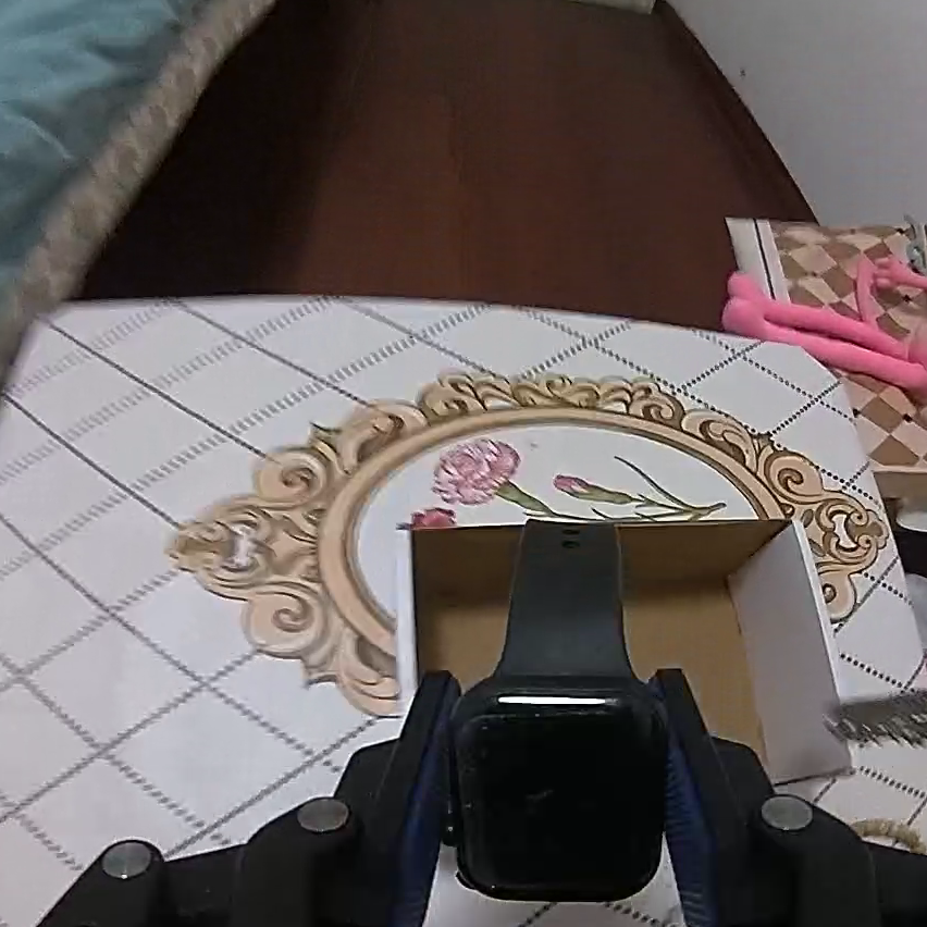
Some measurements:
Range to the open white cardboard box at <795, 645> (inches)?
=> 11.5 inches
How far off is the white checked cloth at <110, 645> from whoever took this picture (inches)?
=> 10.6 inches
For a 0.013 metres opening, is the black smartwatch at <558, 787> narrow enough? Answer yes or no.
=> No
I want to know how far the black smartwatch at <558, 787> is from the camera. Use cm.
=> 9.7 centimetres
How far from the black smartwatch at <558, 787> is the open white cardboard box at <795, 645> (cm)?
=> 22.5 centimetres
